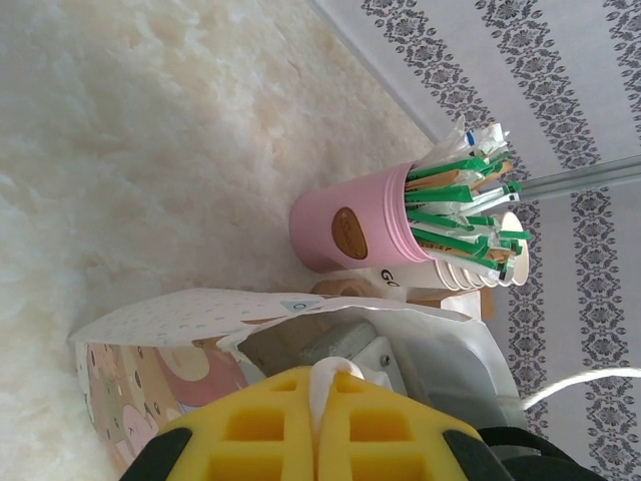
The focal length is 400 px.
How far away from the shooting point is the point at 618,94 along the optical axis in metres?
0.656

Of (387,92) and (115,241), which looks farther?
(387,92)

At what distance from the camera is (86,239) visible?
12.17 inches

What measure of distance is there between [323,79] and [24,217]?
0.411 metres

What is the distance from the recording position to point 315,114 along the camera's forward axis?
0.533 m

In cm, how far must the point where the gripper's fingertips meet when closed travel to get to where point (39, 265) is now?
27.7

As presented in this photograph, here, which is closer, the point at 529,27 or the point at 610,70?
the point at 529,27

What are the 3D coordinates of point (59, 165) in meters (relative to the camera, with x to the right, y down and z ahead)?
(-0.197, -0.060, 0.302)

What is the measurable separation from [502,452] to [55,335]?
0.295 m

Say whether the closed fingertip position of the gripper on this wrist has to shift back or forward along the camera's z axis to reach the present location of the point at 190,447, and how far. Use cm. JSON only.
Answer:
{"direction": "back", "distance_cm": 3.4}

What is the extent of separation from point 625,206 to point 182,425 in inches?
38.17

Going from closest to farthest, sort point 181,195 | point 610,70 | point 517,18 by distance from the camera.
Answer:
point 181,195
point 517,18
point 610,70

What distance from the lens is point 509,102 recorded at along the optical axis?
2.335 feet

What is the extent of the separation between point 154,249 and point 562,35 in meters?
0.643

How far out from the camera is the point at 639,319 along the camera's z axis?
697mm

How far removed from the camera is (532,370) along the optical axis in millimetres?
780

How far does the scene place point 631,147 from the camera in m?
0.756

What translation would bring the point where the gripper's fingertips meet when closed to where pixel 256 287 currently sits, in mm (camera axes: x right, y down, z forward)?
(-62, 12, 329)

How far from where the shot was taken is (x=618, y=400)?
0.673 meters

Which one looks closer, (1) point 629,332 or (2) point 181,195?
(2) point 181,195

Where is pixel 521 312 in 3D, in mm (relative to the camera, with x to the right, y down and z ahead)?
(444, 146, 838)

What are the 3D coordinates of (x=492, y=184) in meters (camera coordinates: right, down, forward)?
(0.206, -0.068, 0.453)

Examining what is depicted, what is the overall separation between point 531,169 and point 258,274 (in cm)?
73.1

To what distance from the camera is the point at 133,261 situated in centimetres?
33.3

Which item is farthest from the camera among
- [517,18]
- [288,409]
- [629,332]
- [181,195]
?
[629,332]

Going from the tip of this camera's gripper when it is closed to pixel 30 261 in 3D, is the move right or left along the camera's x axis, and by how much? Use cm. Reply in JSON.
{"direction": "left", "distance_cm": 20.5}

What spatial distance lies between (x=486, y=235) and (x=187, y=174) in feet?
0.913
